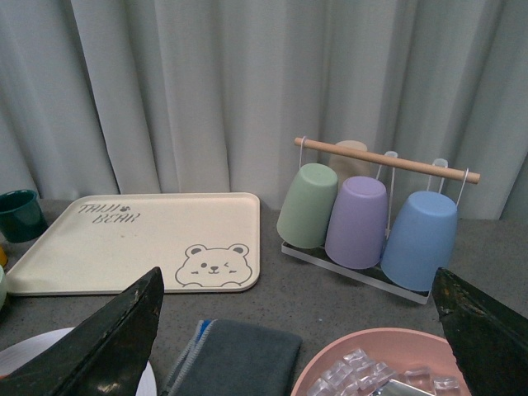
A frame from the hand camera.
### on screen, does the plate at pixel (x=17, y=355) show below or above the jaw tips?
Below

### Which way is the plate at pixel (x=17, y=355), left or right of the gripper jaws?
left

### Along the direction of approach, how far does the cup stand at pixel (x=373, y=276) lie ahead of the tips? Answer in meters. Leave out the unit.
0.28

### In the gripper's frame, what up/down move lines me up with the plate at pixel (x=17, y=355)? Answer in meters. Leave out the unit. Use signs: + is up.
-0.26

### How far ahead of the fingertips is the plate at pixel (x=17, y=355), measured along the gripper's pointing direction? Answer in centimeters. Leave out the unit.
15

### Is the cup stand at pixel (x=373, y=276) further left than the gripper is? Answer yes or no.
No

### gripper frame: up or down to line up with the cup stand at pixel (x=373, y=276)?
down

